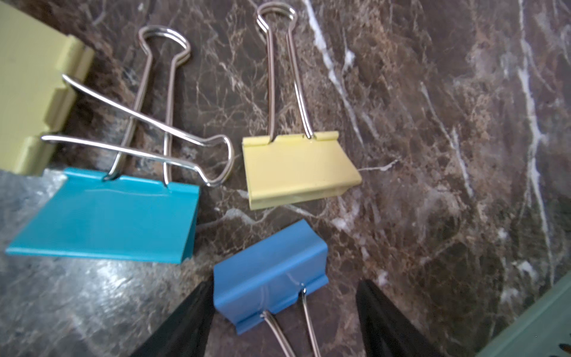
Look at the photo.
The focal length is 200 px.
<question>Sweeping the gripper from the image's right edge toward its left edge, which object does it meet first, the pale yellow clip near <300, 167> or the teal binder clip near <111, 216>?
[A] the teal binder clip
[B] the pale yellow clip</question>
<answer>[B]</answer>
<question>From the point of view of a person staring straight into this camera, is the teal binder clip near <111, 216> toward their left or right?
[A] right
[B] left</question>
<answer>[A]</answer>
